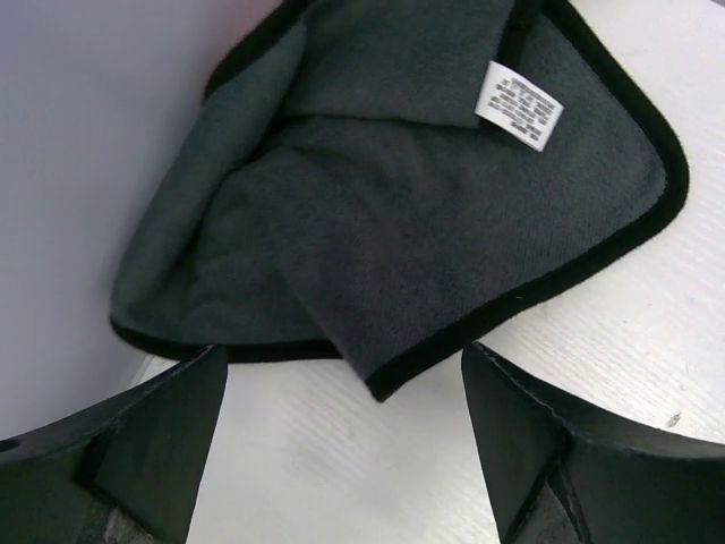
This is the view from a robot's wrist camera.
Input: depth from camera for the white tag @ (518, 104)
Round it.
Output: 0.17 metres.
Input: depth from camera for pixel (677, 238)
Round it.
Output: 0.19 metres.
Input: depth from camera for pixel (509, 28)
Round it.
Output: 0.17 metres.
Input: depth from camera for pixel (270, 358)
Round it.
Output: 0.22 metres.
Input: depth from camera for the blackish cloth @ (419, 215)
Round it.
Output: 0.19 metres.
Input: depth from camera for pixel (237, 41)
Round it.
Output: 0.21 metres.
